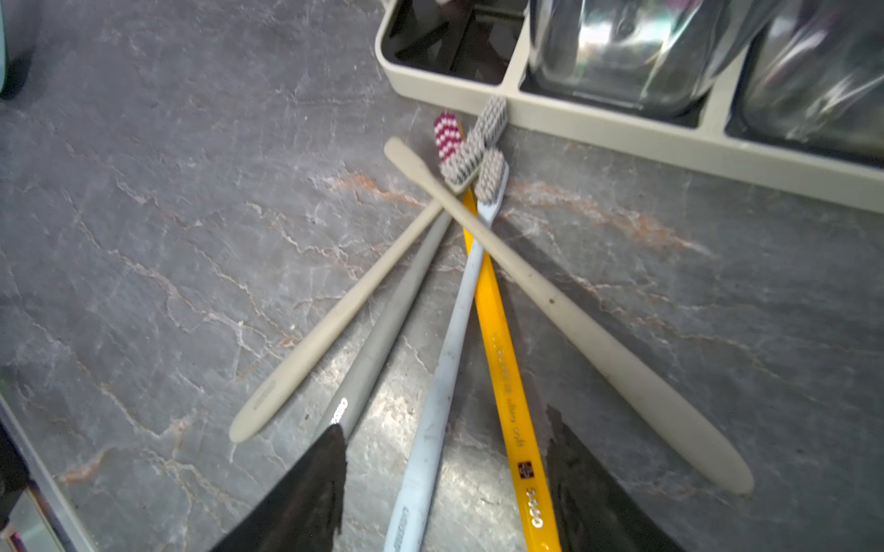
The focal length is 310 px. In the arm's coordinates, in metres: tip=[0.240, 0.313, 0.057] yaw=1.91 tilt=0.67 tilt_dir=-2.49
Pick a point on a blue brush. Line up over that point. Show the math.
Blue brush: at (444, 364)
Where the gripper would land: (469, 408)
Offset right in the image ≈ -0.008 m
Offset up in the image ≈ 0.019 m
Image right, in the arm's axes = (cos(yaw), sin(yaw)) = (cos(1.91), sin(1.91)) = (-0.333, 0.943)
Image up, in the arm's axes = (-sin(yaw), cos(yaw)) = (-0.943, -0.333)
Move = offset right · image right + offset up · image up = -0.008 · (-0.333, 0.943) + 0.019 · (-0.943, -0.333) = (-0.015, -0.014) m
New position = tip + move = (0.240, 0.313) + (-0.015, -0.014) = (0.225, 0.299) m
Distance to move = √((-0.015)² + (-0.014)²) = 0.021 m
Lined up to begin with (within 0.02 m)? 0.021 ≥ 0.02, so no
